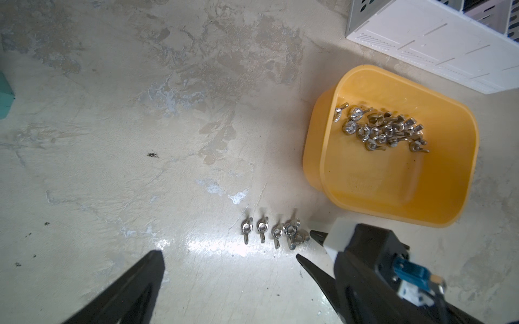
Query: Find the left/right offset of the box seen at (373, 185) relative to the tips of the gripper. Roughly is fine.
Result: 20 centimeters to the right
Query: With 30 centimeters more along my pointing direction, would I still be short of the box seen at (373, 185)? Yes or no?
Result: no
